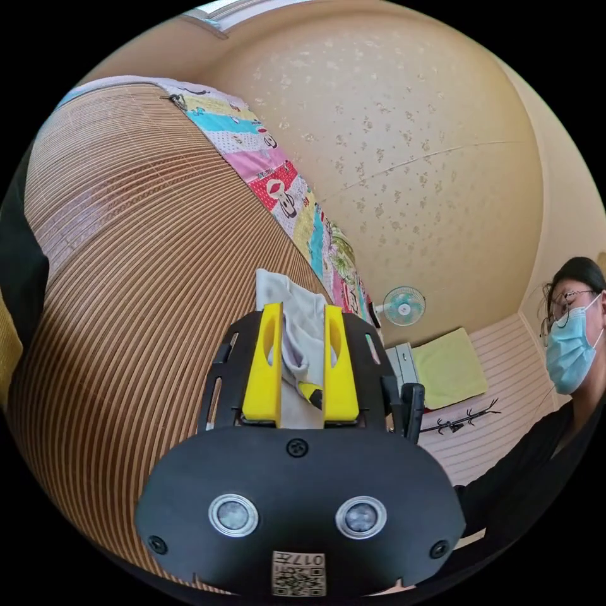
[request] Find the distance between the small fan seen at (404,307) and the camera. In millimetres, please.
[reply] The small fan seen at (404,307) sits about 1408 millimetres away.
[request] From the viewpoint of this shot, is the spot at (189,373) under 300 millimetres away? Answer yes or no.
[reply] yes
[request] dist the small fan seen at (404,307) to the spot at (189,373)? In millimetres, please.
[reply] About 1589 millimetres.
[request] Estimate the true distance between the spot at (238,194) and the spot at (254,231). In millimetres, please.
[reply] 113 millimetres or so.
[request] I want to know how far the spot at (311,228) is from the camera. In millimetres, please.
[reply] It's about 811 millimetres away.
